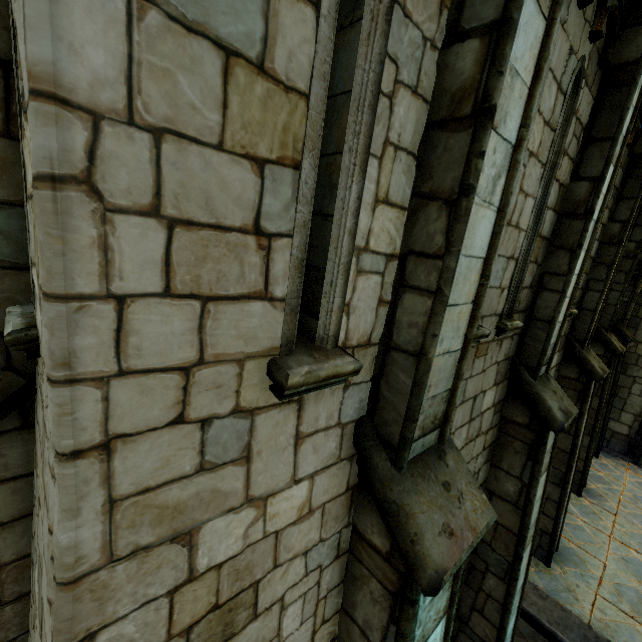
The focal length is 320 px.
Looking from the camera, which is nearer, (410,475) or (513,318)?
(410,475)

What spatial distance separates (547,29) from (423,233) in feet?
4.15

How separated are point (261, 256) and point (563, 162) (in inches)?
147

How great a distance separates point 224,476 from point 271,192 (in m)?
1.26

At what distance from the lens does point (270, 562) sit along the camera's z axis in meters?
1.81

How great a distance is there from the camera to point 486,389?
3.70 meters

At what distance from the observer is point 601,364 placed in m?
6.36

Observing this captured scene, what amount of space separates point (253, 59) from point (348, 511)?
8.34 ft

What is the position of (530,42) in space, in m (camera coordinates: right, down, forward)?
(1.09, -1.45, 1.67)

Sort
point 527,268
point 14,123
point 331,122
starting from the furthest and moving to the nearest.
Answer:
1. point 527,268
2. point 14,123
3. point 331,122

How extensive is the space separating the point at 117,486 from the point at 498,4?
2.57 metres

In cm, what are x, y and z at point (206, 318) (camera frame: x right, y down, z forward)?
(-43, -1, 121)

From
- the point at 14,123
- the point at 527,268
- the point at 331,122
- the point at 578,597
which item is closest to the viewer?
the point at 331,122

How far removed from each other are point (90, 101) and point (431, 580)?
2499 mm

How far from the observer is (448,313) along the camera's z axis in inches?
75.6

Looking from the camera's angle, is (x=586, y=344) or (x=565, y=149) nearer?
(x=565, y=149)

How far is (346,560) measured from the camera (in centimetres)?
237

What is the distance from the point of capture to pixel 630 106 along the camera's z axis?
10.9 ft

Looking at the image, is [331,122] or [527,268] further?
[527,268]

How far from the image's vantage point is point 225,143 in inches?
42.7

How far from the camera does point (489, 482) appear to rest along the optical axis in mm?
4492

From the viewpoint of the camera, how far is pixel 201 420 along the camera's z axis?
52.1 inches

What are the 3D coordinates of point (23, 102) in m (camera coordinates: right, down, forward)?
(-0.89, -0.65, 0.96)
